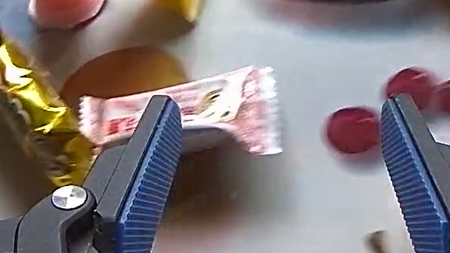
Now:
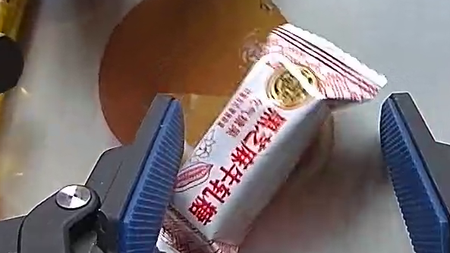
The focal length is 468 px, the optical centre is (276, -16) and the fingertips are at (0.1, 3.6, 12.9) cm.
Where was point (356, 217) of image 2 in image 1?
[228, 244]
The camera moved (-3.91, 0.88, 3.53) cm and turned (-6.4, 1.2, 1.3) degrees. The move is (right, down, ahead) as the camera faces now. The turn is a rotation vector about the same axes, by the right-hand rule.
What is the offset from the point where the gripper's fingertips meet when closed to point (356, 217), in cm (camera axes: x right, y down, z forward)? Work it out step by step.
Same point in image 1: (228, 244)
Lens distortion: too large to triangulate
Estimated depth ~ 11.3 cm
Right of the camera ~ 2.1 cm
Down from the camera ~ 6.2 cm
Offset = (right, down, depth) - fingertips = (2.1, 6.2, 11.3) - (0.1, 3.6, 12.9) = (2.0, 2.6, -1.6) cm
Would closing now pinch that exact spot? no
